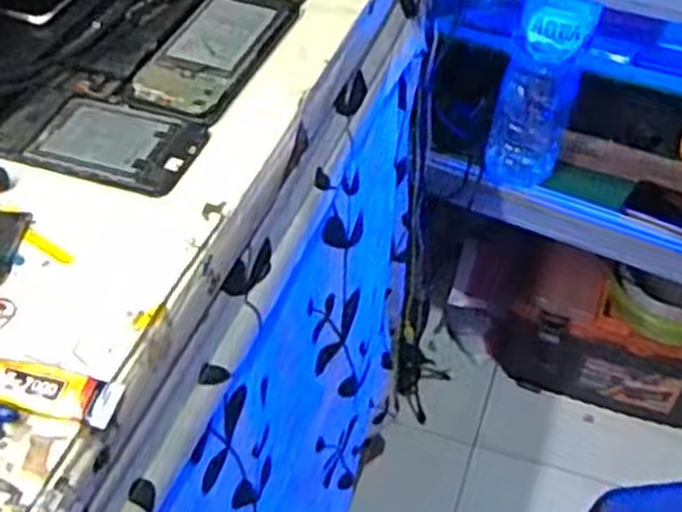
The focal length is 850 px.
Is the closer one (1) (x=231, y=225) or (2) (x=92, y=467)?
(2) (x=92, y=467)

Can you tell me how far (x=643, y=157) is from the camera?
3.595ft

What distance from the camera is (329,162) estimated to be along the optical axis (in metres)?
0.72

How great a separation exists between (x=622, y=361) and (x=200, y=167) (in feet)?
3.07

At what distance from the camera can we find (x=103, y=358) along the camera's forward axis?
0.48m

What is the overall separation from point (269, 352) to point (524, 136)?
518 millimetres

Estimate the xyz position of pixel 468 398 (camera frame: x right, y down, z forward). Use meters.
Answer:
(0.217, 0.246, 1.476)

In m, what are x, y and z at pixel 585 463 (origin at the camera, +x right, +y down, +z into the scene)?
(0.406, 0.348, 1.435)

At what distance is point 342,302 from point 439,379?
2.314 feet

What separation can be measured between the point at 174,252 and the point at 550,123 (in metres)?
0.66

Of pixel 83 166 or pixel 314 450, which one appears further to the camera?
pixel 314 450

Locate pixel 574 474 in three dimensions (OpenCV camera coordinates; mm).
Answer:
(369, 347, 1361)

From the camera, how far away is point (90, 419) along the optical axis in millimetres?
444

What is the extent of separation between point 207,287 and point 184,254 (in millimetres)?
30

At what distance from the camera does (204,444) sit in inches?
24.28

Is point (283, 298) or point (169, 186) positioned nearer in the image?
point (169, 186)

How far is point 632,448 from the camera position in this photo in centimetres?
143.5

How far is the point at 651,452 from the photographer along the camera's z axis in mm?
1431

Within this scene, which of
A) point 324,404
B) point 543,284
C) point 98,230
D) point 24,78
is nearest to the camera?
point 98,230

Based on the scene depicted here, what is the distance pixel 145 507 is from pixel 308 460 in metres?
0.40

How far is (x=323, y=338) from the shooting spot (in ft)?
2.70

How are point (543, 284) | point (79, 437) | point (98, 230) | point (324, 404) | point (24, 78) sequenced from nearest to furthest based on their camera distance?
point (79, 437)
point (98, 230)
point (24, 78)
point (324, 404)
point (543, 284)

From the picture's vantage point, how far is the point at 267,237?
2.076 feet
